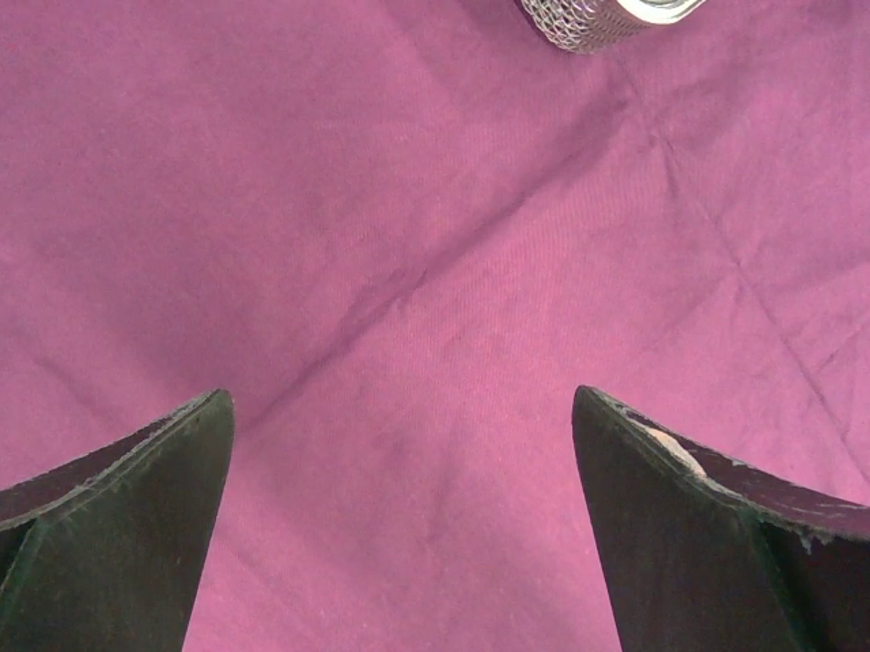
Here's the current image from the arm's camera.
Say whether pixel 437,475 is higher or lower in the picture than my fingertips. Lower
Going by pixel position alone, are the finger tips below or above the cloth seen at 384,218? Below
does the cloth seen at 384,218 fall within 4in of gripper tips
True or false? False
